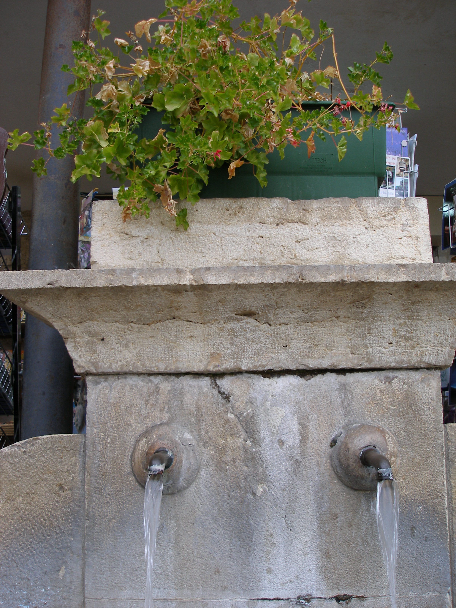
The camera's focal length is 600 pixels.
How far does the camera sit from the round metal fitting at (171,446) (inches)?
43.7

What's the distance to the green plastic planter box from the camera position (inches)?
47.2

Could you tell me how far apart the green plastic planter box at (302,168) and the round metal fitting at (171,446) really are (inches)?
23.6

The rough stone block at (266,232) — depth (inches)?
46.3

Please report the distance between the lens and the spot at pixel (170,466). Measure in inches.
42.9

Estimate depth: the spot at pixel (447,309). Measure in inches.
44.5

